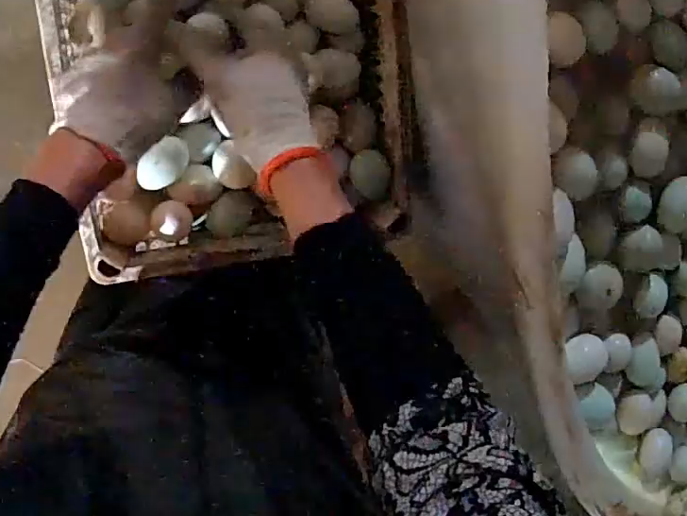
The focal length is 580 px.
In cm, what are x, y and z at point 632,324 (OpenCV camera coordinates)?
(27.2, 4.9, 48.7)

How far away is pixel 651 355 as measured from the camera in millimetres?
512

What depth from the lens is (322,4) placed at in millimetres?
503

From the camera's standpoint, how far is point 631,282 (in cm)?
46.9

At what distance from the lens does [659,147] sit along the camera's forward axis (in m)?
0.45

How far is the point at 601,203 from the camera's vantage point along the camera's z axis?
17.05 inches

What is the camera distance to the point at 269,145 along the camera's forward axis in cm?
38.2

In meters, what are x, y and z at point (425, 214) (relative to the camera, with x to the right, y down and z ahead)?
(0.079, -0.042, 0.547)

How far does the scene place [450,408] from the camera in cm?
32.5

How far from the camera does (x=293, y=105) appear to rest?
0.40 m

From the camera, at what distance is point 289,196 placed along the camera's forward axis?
388mm
